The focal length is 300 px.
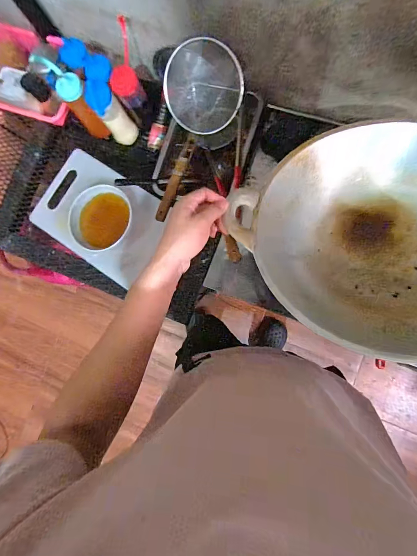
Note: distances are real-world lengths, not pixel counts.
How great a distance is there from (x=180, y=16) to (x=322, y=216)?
0.53 metres

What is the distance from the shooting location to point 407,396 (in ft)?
4.34

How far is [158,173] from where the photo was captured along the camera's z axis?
748 millimetres

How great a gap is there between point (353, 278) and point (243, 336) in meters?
0.97

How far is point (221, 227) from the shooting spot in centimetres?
44.0

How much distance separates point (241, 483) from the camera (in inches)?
11.73

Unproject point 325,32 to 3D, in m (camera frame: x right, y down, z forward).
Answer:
(0.213, -0.446, 0.537)

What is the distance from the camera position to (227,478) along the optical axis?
301mm

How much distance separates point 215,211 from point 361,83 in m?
0.45

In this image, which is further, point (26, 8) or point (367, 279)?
point (26, 8)

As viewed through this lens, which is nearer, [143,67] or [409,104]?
[409,104]

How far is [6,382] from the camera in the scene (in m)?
1.72

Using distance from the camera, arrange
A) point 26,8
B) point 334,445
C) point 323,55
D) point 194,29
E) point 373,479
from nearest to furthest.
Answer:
point 373,479
point 334,445
point 323,55
point 194,29
point 26,8

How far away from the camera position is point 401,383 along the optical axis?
1337mm

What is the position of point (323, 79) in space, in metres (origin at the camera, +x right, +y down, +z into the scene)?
(0.235, -0.407, 0.608)

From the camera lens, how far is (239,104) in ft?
2.28

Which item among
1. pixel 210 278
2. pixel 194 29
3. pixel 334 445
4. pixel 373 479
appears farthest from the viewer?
pixel 210 278

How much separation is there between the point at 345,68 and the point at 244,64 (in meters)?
0.21

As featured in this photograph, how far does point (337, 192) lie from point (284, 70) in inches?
12.13

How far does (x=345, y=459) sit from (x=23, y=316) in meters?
1.67

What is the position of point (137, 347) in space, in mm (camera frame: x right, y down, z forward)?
(-90, 87, 373)

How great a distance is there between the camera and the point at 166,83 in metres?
0.71

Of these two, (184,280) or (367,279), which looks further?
(184,280)
